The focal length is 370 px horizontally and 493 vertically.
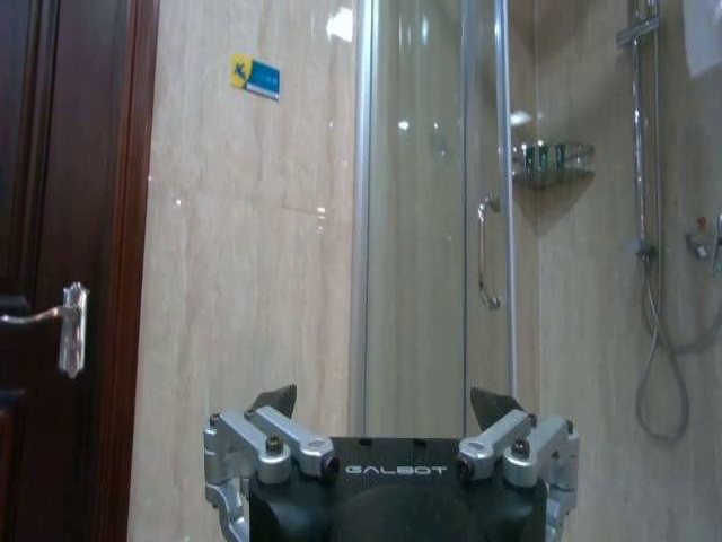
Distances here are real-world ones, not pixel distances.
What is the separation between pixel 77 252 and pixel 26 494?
0.378 meters

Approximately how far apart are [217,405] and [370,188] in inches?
22.53

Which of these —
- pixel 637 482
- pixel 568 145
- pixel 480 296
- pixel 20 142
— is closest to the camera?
pixel 480 296

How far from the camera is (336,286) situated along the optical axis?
1003 millimetres

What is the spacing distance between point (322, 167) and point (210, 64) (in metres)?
0.322

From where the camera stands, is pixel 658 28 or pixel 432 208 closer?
pixel 432 208

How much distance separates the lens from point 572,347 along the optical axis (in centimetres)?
135.0

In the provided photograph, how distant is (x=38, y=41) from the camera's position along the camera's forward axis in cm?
79.1

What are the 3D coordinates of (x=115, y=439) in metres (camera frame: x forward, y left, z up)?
(0.726, 0.492, -0.246)

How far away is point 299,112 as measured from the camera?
38.57 inches

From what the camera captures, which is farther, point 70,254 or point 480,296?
point 70,254

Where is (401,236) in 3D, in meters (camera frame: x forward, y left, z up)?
(0.940, -0.093, 0.072)

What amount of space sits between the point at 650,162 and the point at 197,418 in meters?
1.413

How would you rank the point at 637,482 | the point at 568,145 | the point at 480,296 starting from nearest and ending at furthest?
the point at 480,296, the point at 637,482, the point at 568,145

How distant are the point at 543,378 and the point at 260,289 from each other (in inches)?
44.41

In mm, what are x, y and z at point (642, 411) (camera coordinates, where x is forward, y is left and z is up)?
(1155, -878, -325)

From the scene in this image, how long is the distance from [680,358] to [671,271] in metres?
0.195

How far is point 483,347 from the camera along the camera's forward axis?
26.95 inches

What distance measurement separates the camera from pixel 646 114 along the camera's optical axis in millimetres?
1171

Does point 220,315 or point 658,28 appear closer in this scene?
point 220,315

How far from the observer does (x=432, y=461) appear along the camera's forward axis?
13.4 cm

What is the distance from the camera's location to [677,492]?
1071 mm

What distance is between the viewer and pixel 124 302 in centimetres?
74.6
